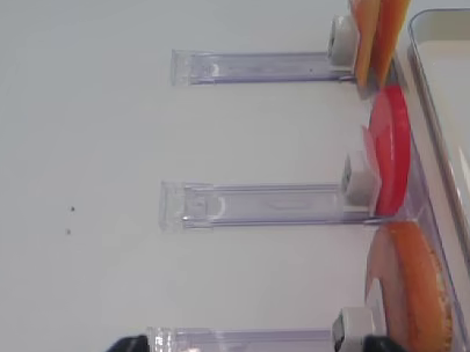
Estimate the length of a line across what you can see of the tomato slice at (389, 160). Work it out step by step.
Physical size: about 7.9 cm
Edge pixels: (389, 86), (389, 214)
Apparent size = 214 - 86 = 128 px
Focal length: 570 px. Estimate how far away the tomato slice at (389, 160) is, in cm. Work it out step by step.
Distance = focal length * physical size / apparent size = 570 * 7.9 / 128 = 35.2 cm
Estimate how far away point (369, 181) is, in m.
0.36
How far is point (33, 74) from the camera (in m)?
0.48
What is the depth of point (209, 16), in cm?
53.1
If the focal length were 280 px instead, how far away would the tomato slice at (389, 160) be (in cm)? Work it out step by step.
Distance = focal length * physical size / apparent size = 280 * 7.9 / 128 = 17.3 cm
